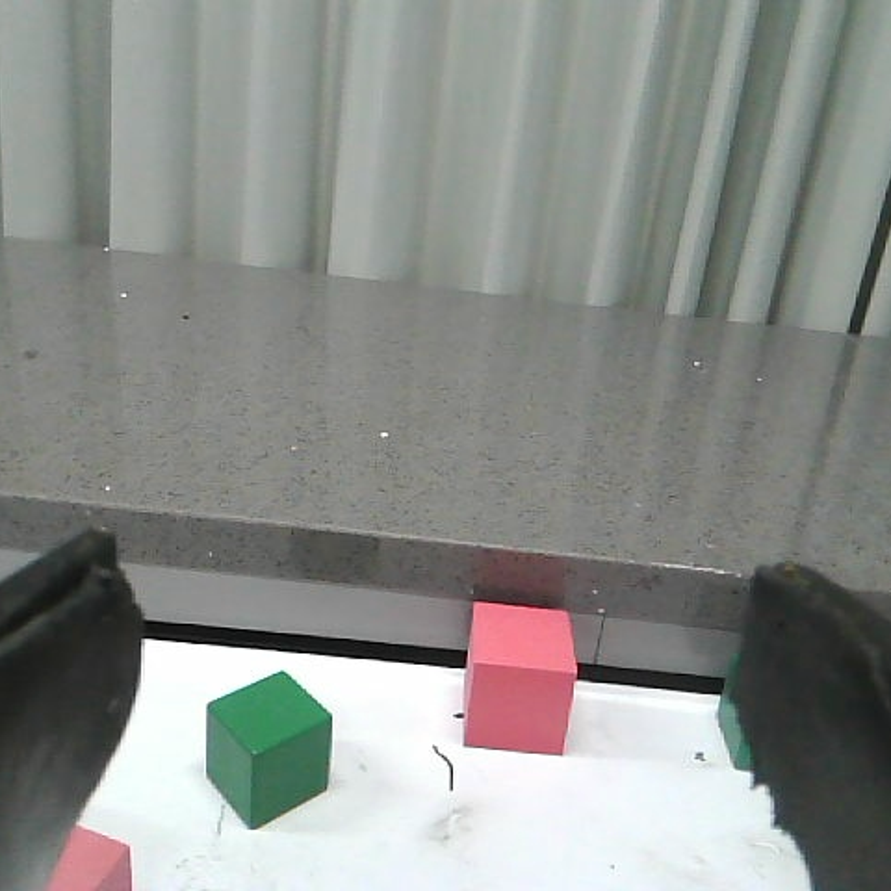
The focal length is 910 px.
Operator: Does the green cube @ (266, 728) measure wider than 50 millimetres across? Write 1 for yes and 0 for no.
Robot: 1
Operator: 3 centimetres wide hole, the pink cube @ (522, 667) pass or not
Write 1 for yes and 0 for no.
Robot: 0
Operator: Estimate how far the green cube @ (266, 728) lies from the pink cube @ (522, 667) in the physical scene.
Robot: 14.3 centimetres.
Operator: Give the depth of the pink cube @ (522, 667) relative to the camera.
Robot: 51.4 centimetres.
